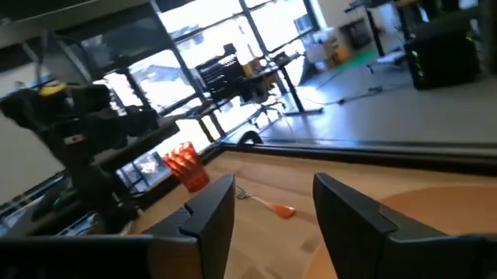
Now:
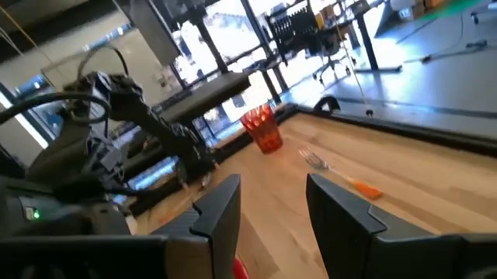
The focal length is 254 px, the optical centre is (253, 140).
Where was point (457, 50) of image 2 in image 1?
[362, 94]
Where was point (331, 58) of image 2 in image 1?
[263, 104]
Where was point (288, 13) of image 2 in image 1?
[219, 64]
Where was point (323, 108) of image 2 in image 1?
[246, 142]
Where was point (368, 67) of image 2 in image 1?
[296, 110]
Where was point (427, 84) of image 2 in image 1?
[345, 121]
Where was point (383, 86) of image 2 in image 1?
[310, 126]
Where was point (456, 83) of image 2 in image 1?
[366, 119]
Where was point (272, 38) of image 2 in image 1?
[205, 87]
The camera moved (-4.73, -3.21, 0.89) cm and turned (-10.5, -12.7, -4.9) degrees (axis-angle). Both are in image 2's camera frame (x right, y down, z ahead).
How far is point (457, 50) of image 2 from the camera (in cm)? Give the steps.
In image 1: (362, 94)
Lens distortion: small
With the camera's turn undone = (362, 94) rotated by (10.5, 12.7, 4.9) degrees = (452, 48)
Shift in x = 452 - 457 = -5 px, too small to triangulate
Depth by eye ~ 274.2 cm
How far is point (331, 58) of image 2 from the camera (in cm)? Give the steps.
In image 1: (263, 104)
Lens distortion: small
With the camera's turn undone = (263, 104) rotated by (10.5, 12.7, 4.9) degrees = (328, 56)
Shift in x = 328 - 331 = -3 px, too small to triangulate
Depth by eye ~ 362.4 cm
